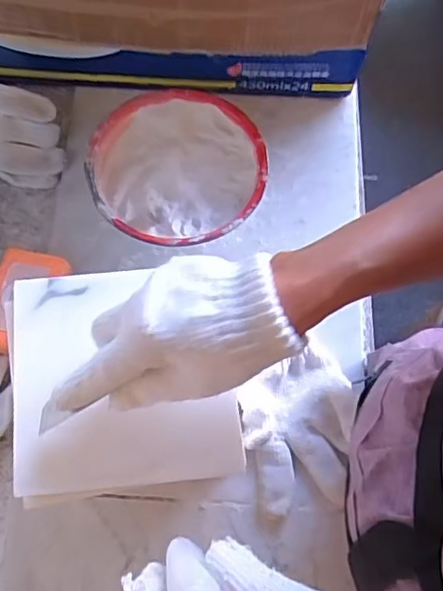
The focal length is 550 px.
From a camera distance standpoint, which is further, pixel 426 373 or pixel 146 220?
pixel 146 220

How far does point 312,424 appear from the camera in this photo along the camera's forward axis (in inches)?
18.73

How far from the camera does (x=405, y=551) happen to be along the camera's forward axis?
0.321 metres

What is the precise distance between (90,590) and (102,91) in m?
0.492

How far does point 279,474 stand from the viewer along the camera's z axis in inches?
18.15

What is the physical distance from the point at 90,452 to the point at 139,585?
109 millimetres

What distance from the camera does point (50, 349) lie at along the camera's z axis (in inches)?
14.89

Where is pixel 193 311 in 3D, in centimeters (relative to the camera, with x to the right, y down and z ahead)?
(-1.6, 1.0, 30.4)

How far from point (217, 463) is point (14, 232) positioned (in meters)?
0.332

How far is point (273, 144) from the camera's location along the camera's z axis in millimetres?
601

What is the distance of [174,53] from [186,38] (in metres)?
0.023

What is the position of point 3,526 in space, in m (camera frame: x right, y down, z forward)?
(-0.186, 0.197, 0.454)

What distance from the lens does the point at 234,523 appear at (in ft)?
1.487

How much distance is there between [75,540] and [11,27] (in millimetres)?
473

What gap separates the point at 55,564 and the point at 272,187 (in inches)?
15.85

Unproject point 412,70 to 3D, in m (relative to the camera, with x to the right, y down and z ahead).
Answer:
(0.508, -0.598, 1.546)

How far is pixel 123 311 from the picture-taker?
1.062ft

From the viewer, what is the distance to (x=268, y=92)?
1.992 ft

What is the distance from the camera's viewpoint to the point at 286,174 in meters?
0.582

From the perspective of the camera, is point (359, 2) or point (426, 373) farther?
point (359, 2)
